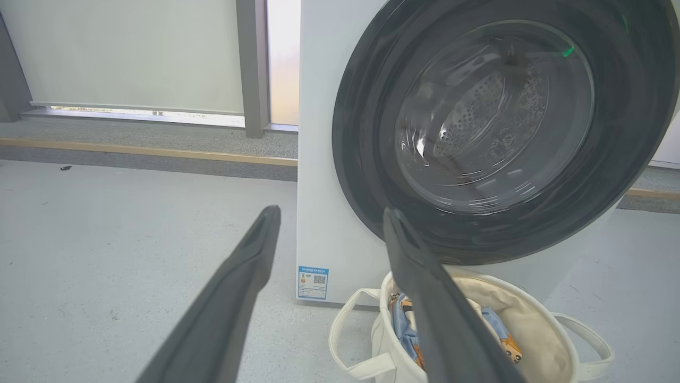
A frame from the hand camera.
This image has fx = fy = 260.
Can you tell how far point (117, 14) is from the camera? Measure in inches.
Maybe 44.5in.
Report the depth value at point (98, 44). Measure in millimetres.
Approximately 1188mm.
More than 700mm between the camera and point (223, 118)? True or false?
True
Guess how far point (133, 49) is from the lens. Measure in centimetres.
The depth is 120.2cm.
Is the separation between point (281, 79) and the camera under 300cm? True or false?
True
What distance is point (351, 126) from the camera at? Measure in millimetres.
Roughly 395mm from the viewpoint.
